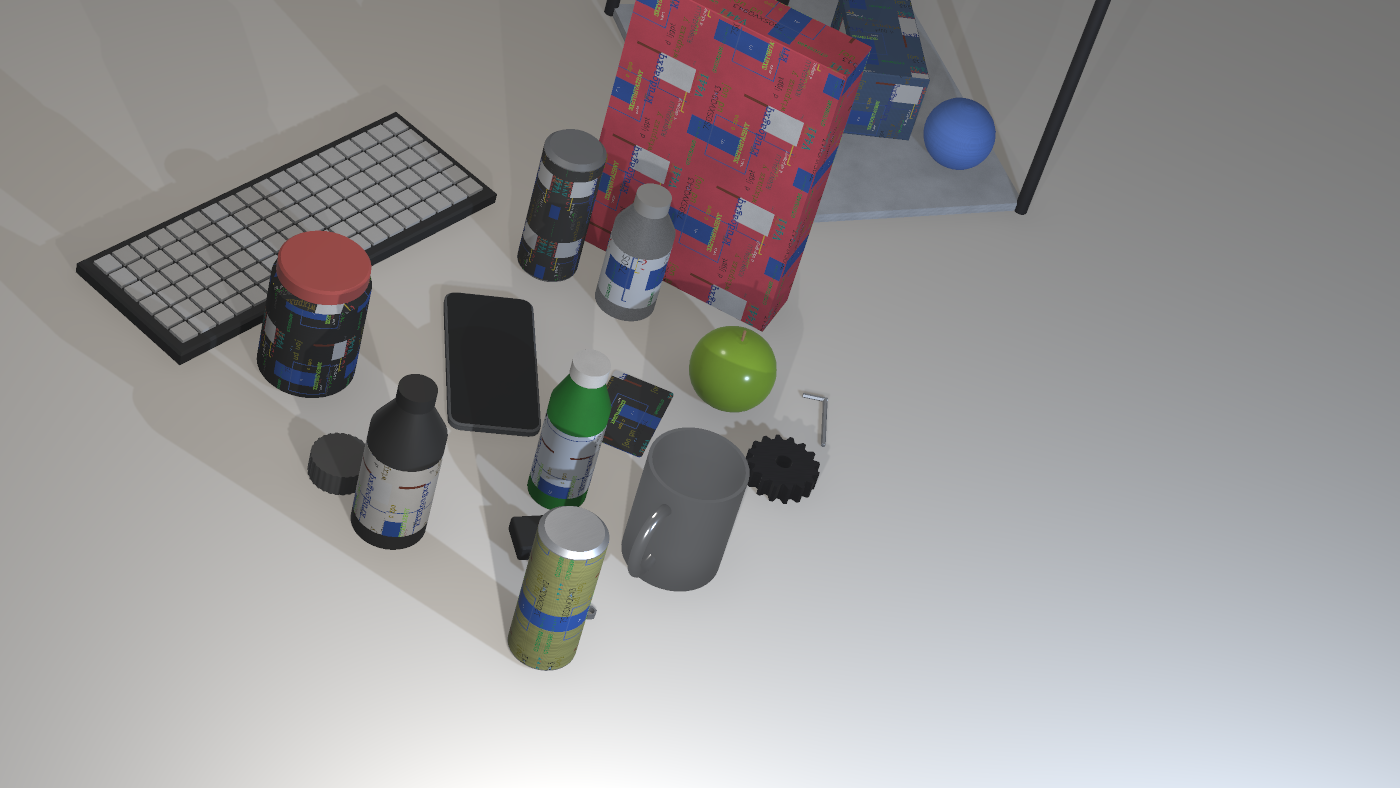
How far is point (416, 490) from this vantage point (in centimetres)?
227.3

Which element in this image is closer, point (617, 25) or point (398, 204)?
point (398, 204)

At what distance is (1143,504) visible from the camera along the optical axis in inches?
100.05

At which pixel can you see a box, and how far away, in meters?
(728, 140), 2.484 meters

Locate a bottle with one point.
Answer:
[400, 467]

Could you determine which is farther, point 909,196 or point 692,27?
point 909,196

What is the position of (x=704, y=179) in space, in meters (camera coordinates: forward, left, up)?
(2.520, -0.004, 0.180)

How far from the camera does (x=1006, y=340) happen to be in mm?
2652

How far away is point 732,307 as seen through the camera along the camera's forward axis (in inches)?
101.84

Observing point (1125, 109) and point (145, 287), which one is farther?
point (1125, 109)

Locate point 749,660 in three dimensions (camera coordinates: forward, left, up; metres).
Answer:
(2.316, -0.038, -0.206)

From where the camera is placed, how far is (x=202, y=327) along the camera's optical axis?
2.416 meters

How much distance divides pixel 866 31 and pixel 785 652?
28.04 inches

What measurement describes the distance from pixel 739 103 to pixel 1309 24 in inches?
35.56

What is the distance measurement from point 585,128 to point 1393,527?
80.0 cm

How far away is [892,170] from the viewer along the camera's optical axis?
277.2cm

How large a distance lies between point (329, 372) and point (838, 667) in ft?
1.530

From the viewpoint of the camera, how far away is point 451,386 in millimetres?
2444

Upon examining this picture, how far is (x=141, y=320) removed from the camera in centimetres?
241.3
